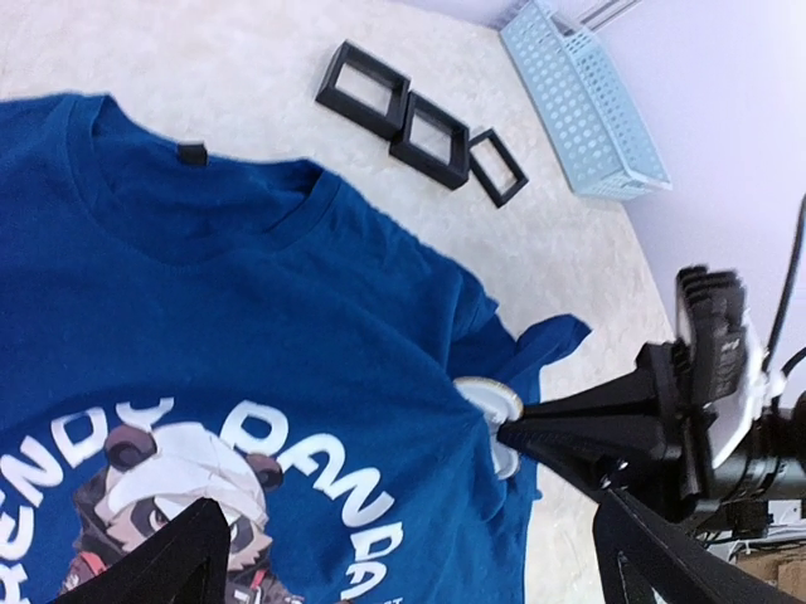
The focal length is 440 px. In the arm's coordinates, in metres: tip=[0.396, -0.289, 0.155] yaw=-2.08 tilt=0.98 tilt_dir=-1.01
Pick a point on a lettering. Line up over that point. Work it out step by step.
Lettering: at (79, 452)
Going straight down, the gripper lands at: (250, 490)
Offset right in the picture ≈ -0.082 m
Offset up in the picture ≈ 0.007 m
Picture right, in the arm's axes = (cos(yaw), sin(yaw)) = (cos(-2.08), sin(-2.08)) = (-0.487, -0.873)
Picture up, in the arm's axes = (-sin(yaw), cos(yaw)) = (0.873, -0.487)
Move = offset right × picture right + offset up × picture up = -0.082 × (-0.487, -0.873) + 0.007 × (0.873, -0.487) = (0.046, 0.068) m
New position = tip + move = (0.396, -0.289) + (0.046, 0.068) = (0.442, -0.221) m
Distance to move = √(0.046² + 0.068²) = 0.082 m
Lined up before moving (within 0.02 m)? 0.082 ≥ 0.02, so no
